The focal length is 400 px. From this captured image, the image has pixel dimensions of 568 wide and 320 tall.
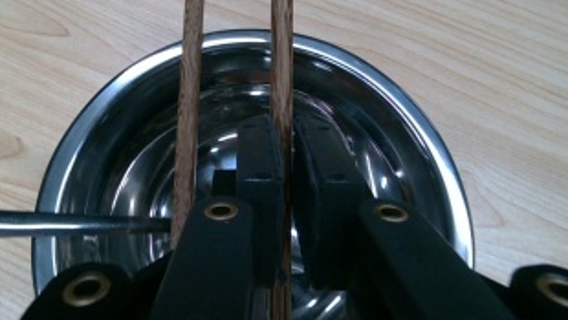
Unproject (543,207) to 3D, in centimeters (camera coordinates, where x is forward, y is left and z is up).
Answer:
(19.5, -11.9, -2.2)

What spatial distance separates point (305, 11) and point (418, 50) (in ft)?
0.210

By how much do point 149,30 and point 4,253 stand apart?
12.7 cm

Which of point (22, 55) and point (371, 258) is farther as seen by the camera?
point (22, 55)

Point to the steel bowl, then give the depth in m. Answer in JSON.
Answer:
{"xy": [90, 165], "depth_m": 0.134}

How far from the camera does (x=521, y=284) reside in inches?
2.45

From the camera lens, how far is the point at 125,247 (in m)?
0.135

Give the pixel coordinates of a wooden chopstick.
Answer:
(283, 28)

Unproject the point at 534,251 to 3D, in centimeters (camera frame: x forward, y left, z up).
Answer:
(18.8, -11.0, -4.0)

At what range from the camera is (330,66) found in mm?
149

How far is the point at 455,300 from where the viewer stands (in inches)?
2.14

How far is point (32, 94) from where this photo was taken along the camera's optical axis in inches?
7.33

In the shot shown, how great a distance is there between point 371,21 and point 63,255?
0.608 ft

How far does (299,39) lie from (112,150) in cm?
8.1

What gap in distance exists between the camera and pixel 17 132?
0.590 ft

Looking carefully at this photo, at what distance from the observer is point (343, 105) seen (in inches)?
6.12

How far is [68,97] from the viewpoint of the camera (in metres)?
0.188

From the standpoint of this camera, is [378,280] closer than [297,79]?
Yes

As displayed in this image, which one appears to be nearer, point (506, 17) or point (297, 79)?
point (297, 79)
